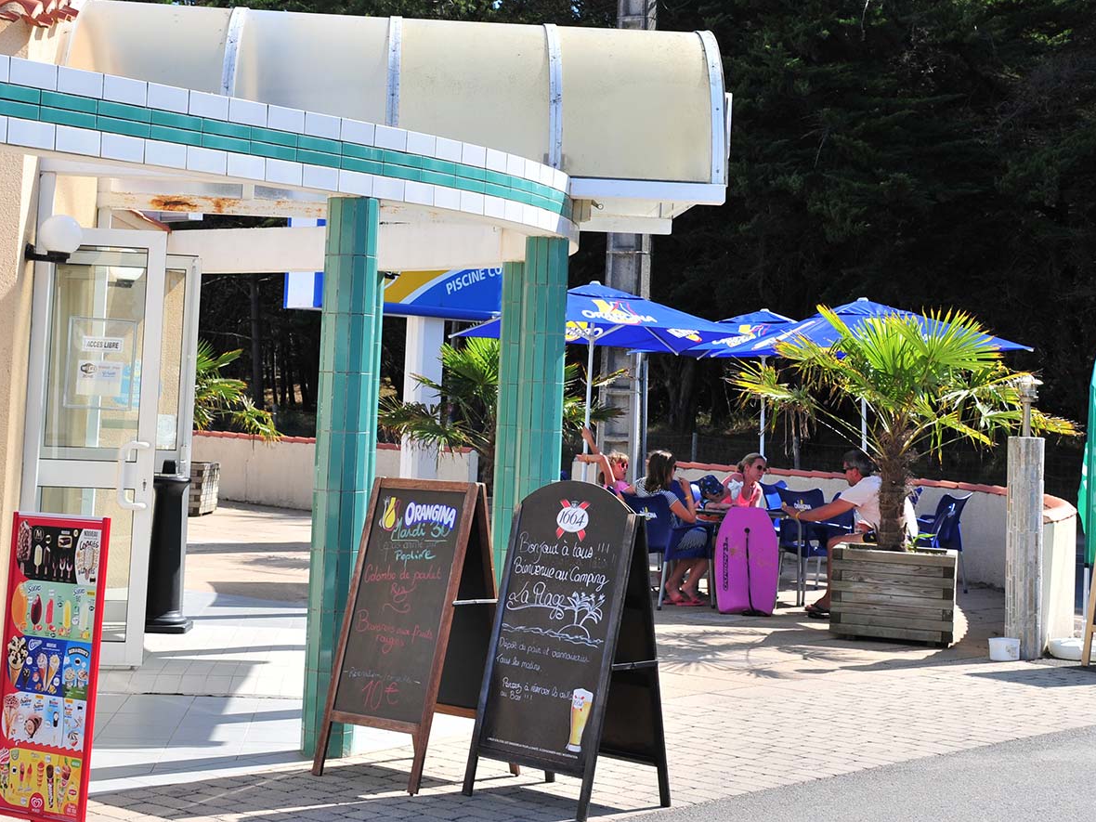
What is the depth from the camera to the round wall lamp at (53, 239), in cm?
726.6
